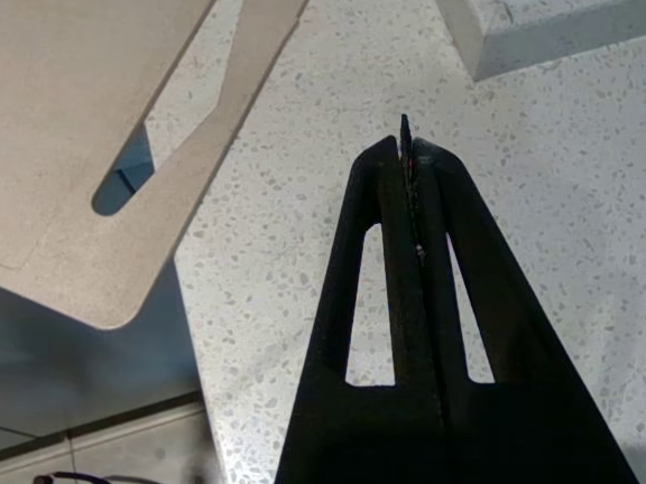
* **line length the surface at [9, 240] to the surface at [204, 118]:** 11.0cm
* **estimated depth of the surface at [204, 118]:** 36.8cm
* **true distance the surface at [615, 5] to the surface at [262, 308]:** 22.9cm
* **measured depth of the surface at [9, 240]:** 34.5cm
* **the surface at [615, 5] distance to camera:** 34.7cm
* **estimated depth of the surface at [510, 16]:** 33.9cm
